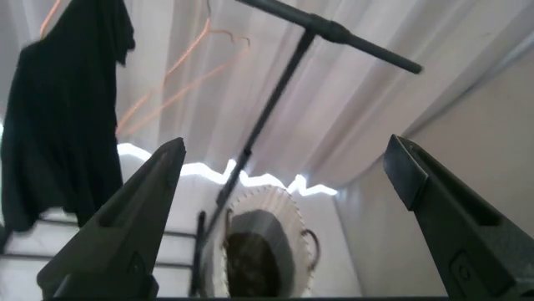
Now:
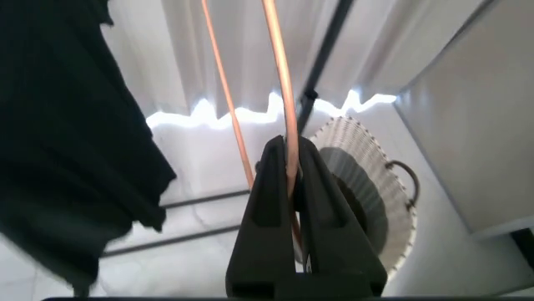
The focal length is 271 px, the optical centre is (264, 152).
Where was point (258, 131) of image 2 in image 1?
[209, 187]
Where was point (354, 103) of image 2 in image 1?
[300, 186]
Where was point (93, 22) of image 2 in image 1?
[114, 60]
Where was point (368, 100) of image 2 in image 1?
[312, 187]
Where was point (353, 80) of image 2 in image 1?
[301, 167]
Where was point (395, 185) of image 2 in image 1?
[305, 250]
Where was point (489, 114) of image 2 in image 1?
[397, 220]
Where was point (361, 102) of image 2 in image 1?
[306, 187]
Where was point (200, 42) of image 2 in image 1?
[186, 99]
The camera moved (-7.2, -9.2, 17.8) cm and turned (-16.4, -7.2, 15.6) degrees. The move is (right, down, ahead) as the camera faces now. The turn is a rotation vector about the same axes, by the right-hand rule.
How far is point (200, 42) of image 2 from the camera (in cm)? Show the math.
In image 1: (186, 99)
Lens distortion: small
Corrected for the turn = (186, 99) rotated by (16.4, 7.2, -15.6) degrees = (193, 36)
Disparity in x = 193 - 200 = -7 px, too small to triangulate
Depth by eye ~ 96.7 cm
